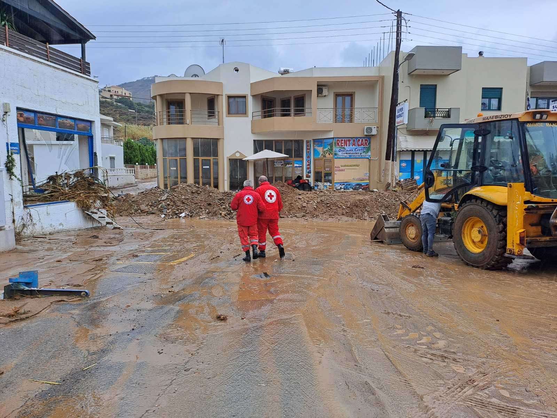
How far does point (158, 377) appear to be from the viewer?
141 inches

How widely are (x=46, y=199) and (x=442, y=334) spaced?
11430 mm

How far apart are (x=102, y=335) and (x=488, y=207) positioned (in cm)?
644

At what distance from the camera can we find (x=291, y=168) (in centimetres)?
2836

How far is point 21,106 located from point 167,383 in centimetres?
1008

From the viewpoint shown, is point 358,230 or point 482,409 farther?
point 358,230

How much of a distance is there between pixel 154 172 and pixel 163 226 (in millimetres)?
41346

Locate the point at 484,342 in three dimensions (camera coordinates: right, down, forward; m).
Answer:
(2.15, 1.39, 4.30)

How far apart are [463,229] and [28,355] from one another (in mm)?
7166

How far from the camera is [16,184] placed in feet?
34.2

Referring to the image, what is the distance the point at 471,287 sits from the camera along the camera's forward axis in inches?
250

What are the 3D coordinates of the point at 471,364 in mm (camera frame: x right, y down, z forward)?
(1787, 1440, 3807)

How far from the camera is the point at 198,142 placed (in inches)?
1105

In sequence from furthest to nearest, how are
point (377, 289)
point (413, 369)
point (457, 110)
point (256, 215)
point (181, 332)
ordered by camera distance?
point (457, 110) → point (256, 215) → point (377, 289) → point (181, 332) → point (413, 369)

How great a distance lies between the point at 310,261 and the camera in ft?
28.0

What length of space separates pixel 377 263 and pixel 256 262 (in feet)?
7.92

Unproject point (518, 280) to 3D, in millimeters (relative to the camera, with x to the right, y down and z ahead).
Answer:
(3932, 1176, 6738)

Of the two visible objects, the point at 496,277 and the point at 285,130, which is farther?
the point at 285,130

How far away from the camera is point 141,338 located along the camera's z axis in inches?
176

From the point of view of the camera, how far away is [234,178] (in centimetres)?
2878

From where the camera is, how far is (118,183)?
40.0 m

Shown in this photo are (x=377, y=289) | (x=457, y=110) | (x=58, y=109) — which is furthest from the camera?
(x=457, y=110)

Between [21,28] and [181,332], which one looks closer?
[181,332]
